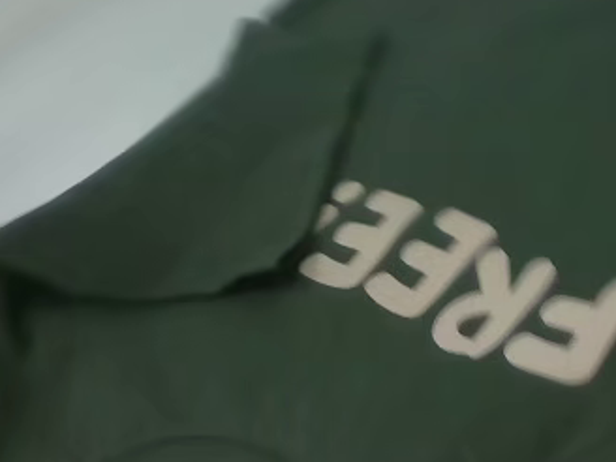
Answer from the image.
Where along the depth axis is the spot at (186, 216), counting from the camera?
1) 185 centimeters
2) 56 centimeters
3) 102 centimeters

2

Where along the depth axis is the spot at (498, 181), counting from the camera?
1) 47 centimeters
2) 28 centimeters

1

Where along the depth axis is the spot at (359, 355), counting from the camera?
1) 93 centimeters
2) 198 centimeters
3) 44 centimeters
4) 422 centimeters

3

Where along the depth axis is the spot at (205, 47), counting from the camera?
1) 45 centimeters
2) 69 centimeters
3) 30 centimeters
4) 105 centimeters

2

Where along the depth axis is the spot at (158, 365), counting from the camera?
1) 49 centimeters
2) 73 centimeters

1

Where along the depth axis is the spot at (487, 410), counting from the camera?
1) 116 centimeters
2) 67 centimeters
3) 39 centimeters
4) 201 centimeters

3

What's the camera depth reading for the spot at (399, 220)?
1) 48 centimeters
2) 102 centimeters
3) 23 centimeters

1

